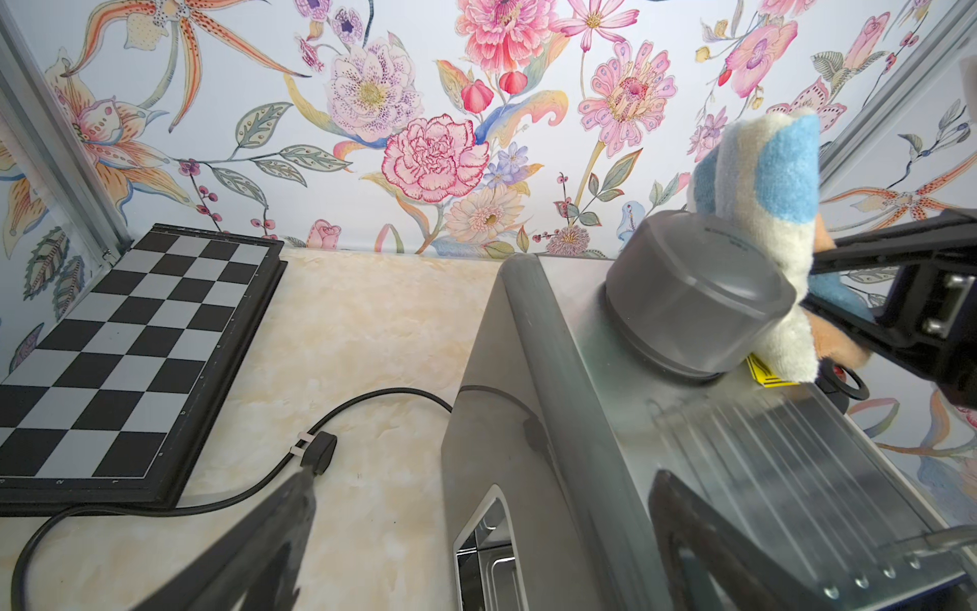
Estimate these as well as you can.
What distance is the chessboard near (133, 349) from the robot's fingertips in inches? Number only.
=> 16.7
From the jaws, how far left or right is the dark round lid in inches? Number only. Count right as positive.
=> +3.4
Tell me whether the jaws would still fall short of the dark round lid once pushed 1 inch along their axis. Return a boolean.
=> true
